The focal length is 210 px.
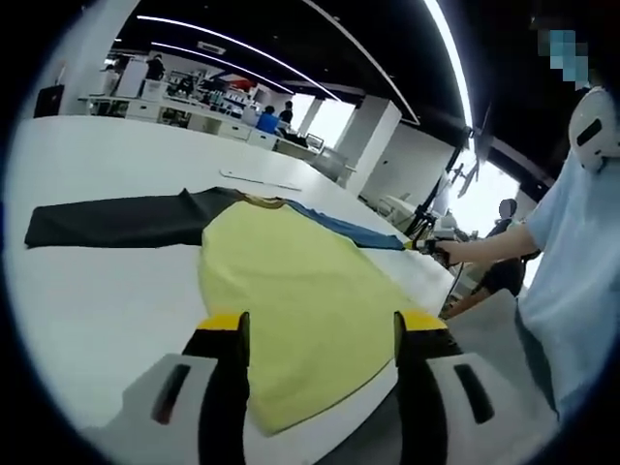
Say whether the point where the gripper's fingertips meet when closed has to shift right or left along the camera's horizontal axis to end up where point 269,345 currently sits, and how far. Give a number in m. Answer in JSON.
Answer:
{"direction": "left", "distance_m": 0.046}

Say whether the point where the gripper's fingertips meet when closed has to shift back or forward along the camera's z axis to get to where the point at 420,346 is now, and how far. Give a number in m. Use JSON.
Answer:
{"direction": "back", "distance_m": 0.054}

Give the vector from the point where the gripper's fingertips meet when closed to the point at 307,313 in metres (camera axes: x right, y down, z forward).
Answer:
(-0.012, 0.055, 0.111)

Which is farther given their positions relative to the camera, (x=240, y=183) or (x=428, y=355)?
(x=240, y=183)

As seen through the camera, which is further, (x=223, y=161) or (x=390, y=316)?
(x=223, y=161)

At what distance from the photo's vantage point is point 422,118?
4037 mm

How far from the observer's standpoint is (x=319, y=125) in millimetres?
5736

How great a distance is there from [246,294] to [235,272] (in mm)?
35

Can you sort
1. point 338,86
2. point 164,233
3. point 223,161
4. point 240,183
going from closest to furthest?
point 164,233
point 240,183
point 223,161
point 338,86

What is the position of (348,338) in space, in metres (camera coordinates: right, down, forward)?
(0.035, 0.138, 0.224)

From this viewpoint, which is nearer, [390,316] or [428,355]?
[428,355]

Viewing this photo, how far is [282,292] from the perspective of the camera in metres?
0.247

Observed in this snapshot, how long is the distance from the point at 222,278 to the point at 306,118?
674.2cm

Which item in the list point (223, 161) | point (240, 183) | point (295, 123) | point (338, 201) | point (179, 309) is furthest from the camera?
point (295, 123)

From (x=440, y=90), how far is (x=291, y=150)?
9.381ft

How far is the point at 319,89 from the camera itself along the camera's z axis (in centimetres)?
533.8

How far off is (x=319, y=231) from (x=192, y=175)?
33.0 centimetres

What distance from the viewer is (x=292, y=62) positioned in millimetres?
3976

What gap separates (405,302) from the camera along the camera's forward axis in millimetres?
358

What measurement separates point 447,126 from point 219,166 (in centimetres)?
494.0

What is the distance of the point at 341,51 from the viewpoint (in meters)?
2.763

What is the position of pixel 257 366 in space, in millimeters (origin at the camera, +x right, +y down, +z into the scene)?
(-56, 124, 145)

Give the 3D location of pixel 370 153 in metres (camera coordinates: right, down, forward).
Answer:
(1.159, -1.674, 4.339)

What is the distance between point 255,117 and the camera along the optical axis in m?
2.481

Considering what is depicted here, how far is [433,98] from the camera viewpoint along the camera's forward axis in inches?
114.40

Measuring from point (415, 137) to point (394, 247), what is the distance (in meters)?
5.153

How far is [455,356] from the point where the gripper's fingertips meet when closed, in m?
0.089
